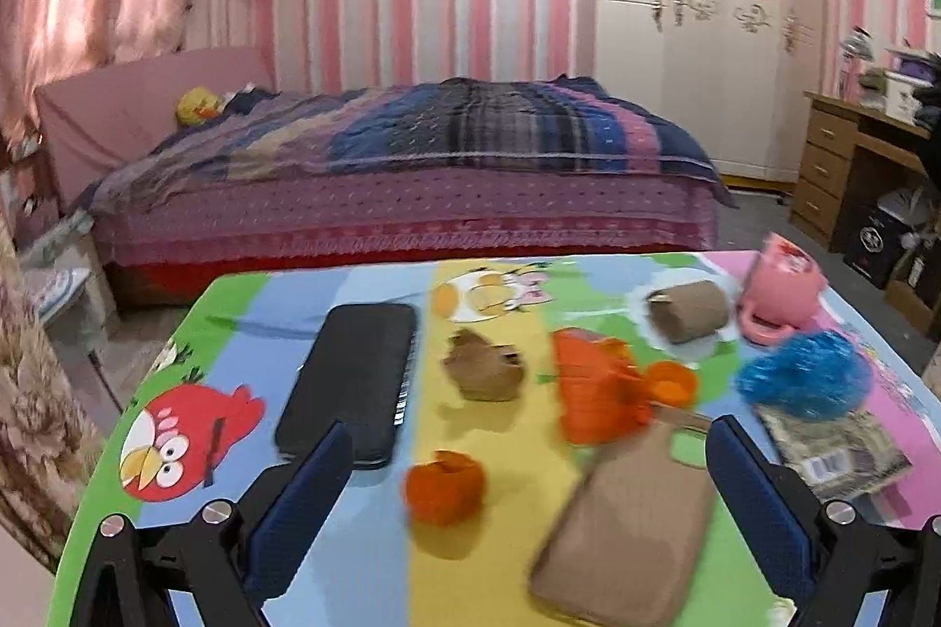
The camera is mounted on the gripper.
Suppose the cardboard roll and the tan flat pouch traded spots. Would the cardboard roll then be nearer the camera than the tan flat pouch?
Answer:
yes
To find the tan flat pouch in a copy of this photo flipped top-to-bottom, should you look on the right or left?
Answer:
right
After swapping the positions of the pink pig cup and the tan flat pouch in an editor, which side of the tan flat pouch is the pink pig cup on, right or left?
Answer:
left
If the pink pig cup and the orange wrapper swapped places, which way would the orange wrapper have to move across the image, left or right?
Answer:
right
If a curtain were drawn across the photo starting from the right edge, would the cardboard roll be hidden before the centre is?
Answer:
yes
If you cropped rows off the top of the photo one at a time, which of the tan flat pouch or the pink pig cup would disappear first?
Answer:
the pink pig cup
